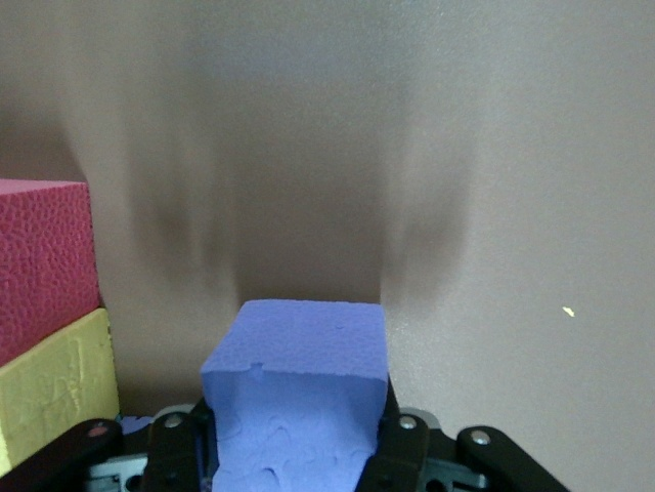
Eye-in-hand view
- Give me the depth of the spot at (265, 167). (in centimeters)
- 16.7cm
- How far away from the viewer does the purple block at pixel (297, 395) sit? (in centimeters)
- 11.8cm
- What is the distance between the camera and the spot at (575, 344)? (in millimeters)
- 175mm
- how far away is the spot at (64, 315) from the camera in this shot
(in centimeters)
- 16.6cm
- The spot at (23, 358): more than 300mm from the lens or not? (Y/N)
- N
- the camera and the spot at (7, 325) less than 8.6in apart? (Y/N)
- Y
